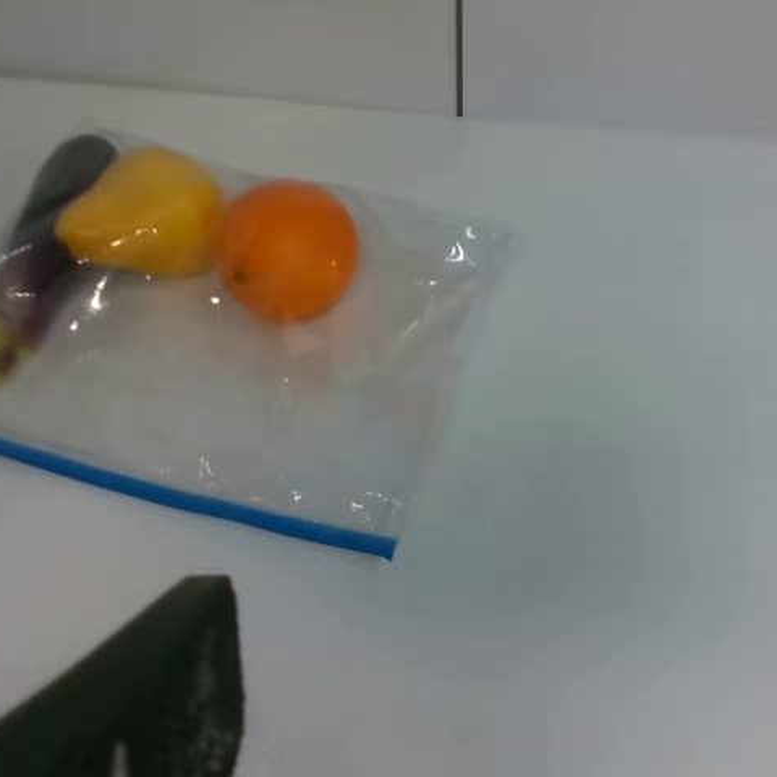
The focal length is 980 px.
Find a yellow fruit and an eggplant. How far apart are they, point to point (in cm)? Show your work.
Yellow fruit: at (144, 219), depth ≈ 51.5 cm
Eggplant: at (36, 282), depth ≈ 52.6 cm
Offset in the image plane ≈ 6.9 cm
Depth offset = 52.6 - 51.5 = 1.1 cm
Straight-line distance = sqrt(offset in the image plane^2 + depth offset^2) = sqrt(6.9^2 + 1.1^2) = 7.0 cm
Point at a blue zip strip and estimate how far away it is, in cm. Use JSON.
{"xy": [318, 533], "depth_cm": 44.0}
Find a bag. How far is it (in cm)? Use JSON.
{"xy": [224, 343], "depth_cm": 52.6}
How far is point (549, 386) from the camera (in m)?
0.516
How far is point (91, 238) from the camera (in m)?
0.518
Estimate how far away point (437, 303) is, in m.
0.553
